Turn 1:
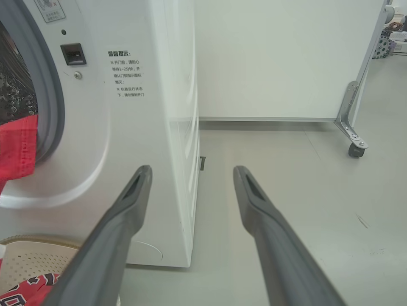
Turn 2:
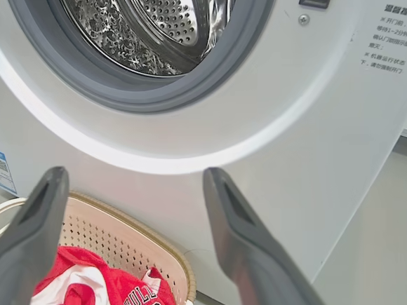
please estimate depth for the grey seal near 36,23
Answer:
approx. 41.2 cm
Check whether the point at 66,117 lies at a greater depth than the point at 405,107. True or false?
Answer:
true
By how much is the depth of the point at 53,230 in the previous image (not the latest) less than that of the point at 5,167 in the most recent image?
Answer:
20.5 cm
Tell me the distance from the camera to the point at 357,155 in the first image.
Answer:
approx. 79.1 cm
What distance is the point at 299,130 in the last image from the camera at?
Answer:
approx. 33.7 cm
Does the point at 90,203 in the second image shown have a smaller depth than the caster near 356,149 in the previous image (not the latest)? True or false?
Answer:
true
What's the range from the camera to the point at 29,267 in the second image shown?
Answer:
approx. 7.0 cm
